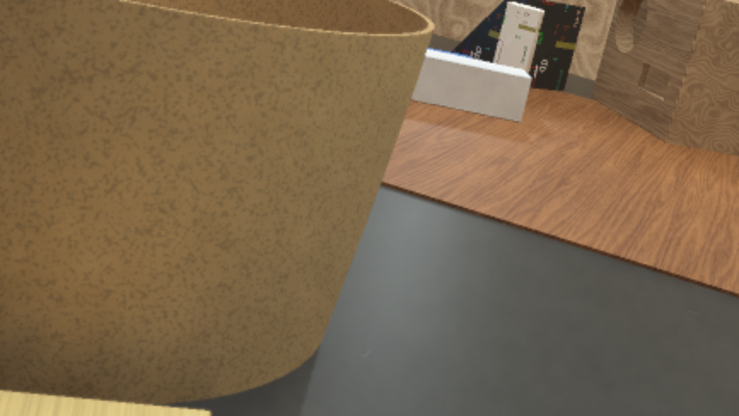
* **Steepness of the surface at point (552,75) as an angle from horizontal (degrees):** 90°
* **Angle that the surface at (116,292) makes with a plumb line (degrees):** 7°
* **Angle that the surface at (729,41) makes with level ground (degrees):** 90°
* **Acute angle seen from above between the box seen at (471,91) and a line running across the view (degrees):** 3°
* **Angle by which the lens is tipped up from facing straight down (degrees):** 73°
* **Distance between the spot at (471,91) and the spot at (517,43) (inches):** 4 in
